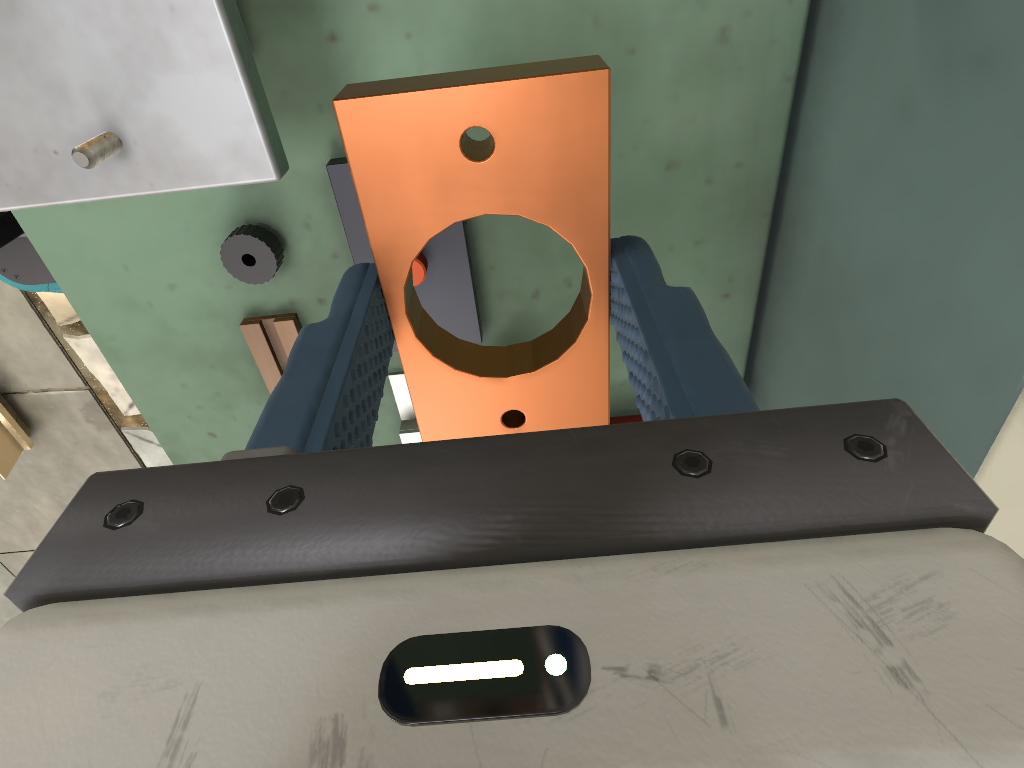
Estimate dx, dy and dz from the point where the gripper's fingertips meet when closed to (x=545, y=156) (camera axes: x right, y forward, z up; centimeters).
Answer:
(1.1, -3.1, 2.2)

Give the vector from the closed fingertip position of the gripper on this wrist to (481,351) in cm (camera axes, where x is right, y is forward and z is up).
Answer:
(-0.5, 1.5, -1.8)

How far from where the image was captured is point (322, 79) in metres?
0.255

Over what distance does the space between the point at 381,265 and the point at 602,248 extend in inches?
2.14

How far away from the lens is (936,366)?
0.193 m

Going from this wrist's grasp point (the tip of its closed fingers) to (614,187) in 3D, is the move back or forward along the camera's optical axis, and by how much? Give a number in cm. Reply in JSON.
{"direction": "forward", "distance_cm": 12.5}

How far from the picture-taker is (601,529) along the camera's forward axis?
65mm

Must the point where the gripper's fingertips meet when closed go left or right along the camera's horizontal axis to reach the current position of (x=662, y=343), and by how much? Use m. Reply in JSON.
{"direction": "right", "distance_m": 0.033}

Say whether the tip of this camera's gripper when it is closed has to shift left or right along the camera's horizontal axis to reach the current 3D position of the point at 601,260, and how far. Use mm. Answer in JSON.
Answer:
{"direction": "right", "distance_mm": 26}

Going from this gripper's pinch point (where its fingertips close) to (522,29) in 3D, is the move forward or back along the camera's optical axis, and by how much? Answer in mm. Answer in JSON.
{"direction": "forward", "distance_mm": 84}

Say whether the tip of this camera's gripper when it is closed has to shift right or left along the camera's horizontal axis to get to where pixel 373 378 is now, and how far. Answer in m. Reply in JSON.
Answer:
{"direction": "left", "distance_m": 0.027}

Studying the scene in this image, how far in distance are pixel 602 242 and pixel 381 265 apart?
0.054m

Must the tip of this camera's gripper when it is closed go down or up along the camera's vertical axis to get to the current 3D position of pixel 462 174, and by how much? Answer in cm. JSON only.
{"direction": "up", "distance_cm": 1.9}

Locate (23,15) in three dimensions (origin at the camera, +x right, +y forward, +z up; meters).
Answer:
(-0.127, 0.154, 0.096)

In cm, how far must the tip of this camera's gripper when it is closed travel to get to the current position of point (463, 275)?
14.5

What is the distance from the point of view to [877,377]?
0.227m

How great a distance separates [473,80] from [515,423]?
9.5cm

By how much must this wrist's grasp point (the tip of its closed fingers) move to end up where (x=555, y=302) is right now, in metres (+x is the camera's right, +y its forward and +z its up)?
(0.028, 0.163, 0.017)

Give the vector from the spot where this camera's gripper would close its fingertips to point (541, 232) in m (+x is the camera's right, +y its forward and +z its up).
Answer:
(0.019, 0.138, 0.049)

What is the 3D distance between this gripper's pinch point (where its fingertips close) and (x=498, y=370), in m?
0.025
